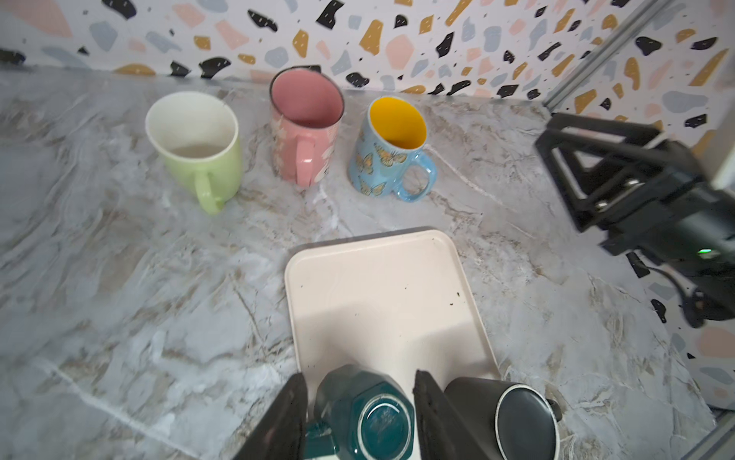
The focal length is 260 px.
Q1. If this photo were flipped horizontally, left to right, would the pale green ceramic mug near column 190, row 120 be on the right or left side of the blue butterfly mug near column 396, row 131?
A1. Right

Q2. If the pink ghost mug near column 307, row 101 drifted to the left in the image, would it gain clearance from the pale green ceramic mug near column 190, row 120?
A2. No

